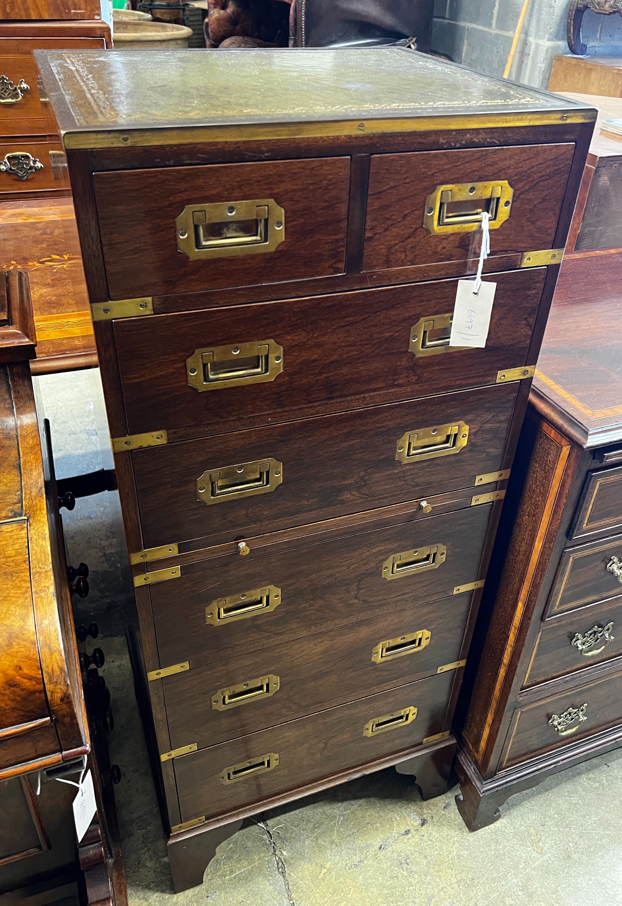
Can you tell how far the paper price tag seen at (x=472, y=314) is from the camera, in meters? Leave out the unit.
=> 1.36
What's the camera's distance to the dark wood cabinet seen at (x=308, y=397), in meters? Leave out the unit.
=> 1.33
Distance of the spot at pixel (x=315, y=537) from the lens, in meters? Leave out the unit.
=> 1.47
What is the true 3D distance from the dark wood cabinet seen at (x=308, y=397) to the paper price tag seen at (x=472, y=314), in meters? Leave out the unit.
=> 0.24
